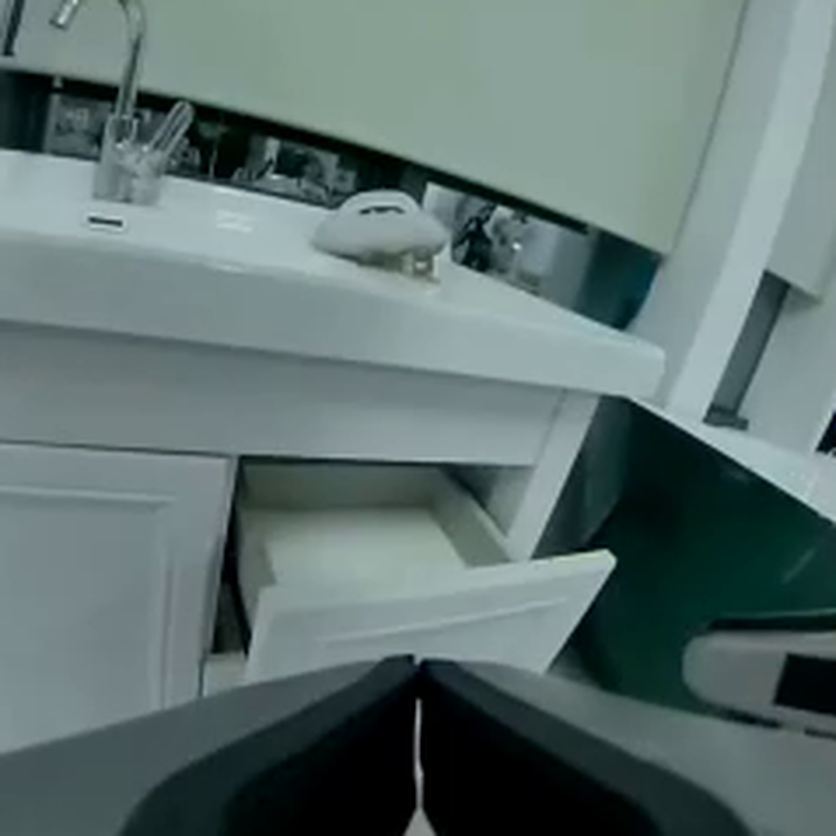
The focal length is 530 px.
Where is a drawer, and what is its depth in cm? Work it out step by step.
Pixel: (355, 561)
Endpoints: (236, 571), (610, 571)
Apparent size = 610 - 236 = 374 px
Actual size ~ 31.2 cm
Distance from the camera = focal length * actual size / apparent size = 530 * 31.2 / 374 = 44.2 cm
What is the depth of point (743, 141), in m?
1.182
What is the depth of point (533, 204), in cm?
116.9
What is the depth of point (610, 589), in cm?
98.8
